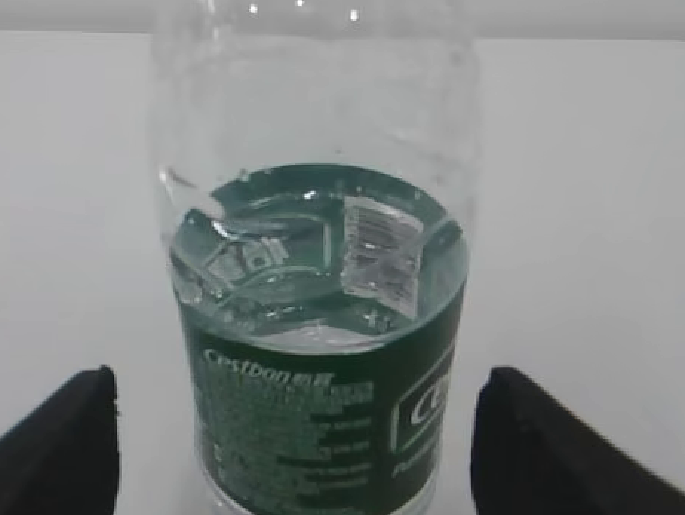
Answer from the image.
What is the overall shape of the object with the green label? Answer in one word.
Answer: cylindrical
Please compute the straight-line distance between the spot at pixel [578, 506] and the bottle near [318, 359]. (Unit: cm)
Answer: Looks like 5.1 centimetres.
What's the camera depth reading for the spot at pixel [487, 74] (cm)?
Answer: Looks like 37.7 centimetres.
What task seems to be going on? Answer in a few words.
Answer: gripping a water bottle
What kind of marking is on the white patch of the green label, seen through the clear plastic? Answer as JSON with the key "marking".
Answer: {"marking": "barcode"}
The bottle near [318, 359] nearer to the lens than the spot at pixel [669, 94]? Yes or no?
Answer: Yes
